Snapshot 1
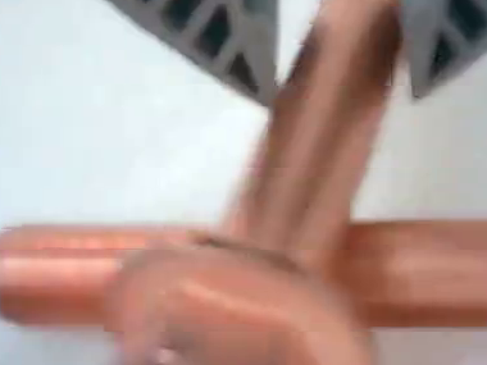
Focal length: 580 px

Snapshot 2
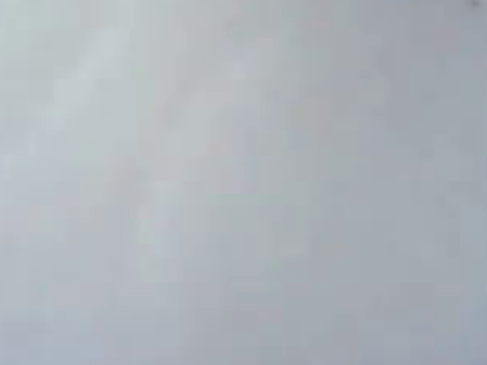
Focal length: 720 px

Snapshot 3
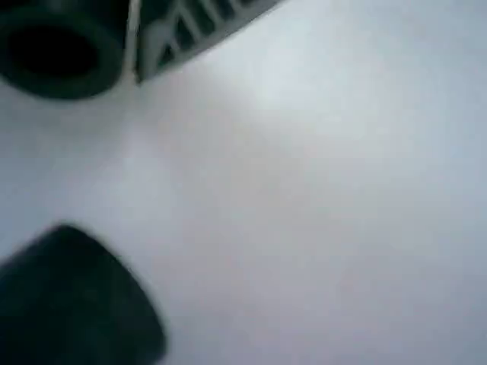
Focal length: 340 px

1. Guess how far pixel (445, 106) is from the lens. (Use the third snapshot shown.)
roughly 0.112m
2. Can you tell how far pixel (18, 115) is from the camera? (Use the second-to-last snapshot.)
roughly 0.216m
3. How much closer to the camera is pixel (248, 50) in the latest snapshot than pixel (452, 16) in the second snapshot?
0.116m
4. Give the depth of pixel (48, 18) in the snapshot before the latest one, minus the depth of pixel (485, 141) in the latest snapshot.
0.089m
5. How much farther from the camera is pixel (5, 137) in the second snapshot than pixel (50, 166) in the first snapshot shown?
0.096m
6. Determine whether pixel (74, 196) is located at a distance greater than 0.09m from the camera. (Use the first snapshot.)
yes
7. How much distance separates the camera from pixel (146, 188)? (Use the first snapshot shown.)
roughly 0.130m
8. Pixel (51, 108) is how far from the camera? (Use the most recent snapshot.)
roughly 0.120m
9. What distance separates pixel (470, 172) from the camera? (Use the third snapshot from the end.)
roughly 0.143m
